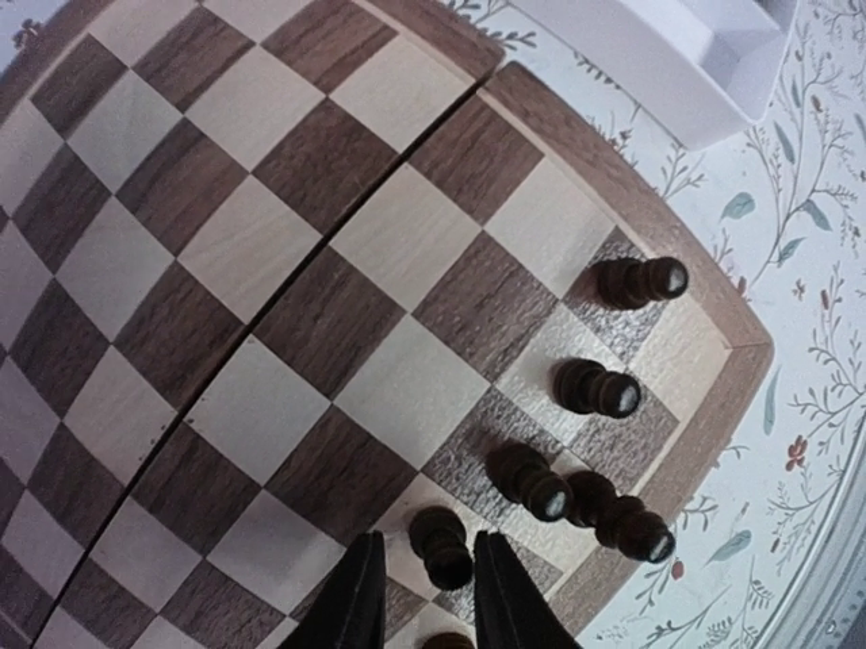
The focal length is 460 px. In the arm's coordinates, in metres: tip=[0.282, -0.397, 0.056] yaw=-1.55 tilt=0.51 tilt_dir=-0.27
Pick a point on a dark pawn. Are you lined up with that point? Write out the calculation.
Dark pawn: at (437, 533)
Going straight down, the gripper lands at: (423, 531)
Error right in the image ≈ 0.005 m
Error up in the image ≈ -0.003 m
Image right, in the arm's axes = (cos(yaw), sin(yaw)) = (cos(-1.55), sin(-1.55)) = (0.021, -1.000)
Image up, in the arm's axes = (-sin(yaw), cos(yaw)) = (1.000, 0.021)
Move = error right * image right + error up * image up = 0.005 * (0.021, -1.000) + (-0.003) * (1.000, 0.021) = (-0.003, -0.005) m
Goal = tip + move = (0.282, -0.397) + (-0.003, -0.005) = (0.279, -0.402) m
Distance to move = sqrt((-0.003)^2 + (-0.005)^2) = 0.006 m
Lined up (within 0.02 m)? 0.006 < 0.02, so yes
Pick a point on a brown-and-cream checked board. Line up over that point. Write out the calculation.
Brown-and-cream checked board: at (295, 250)
Going straight down, the gripper lands at: (423, 531)
Error right in the image ≈ -0.032 m
Error up in the image ≈ 0.071 m
Image right, in the arm's axes = (cos(yaw), sin(yaw)) = (cos(-1.55), sin(-1.55)) = (0.021, -1.000)
Image up, in the arm's axes = (-sin(yaw), cos(yaw)) = (1.000, 0.021)
Move = error right * image right + error up * image up = -0.032 * (0.021, -1.000) + 0.071 * (1.000, 0.021) = (0.070, 0.033) m
Goal = tip + move = (0.282, -0.397) + (0.070, 0.033) = (0.352, -0.364) m
Distance to move = sqrt(0.070^2 + 0.033^2) = 0.077 m
Lined up before the move (within 0.02 m)? 0.077 >= 0.02, so no
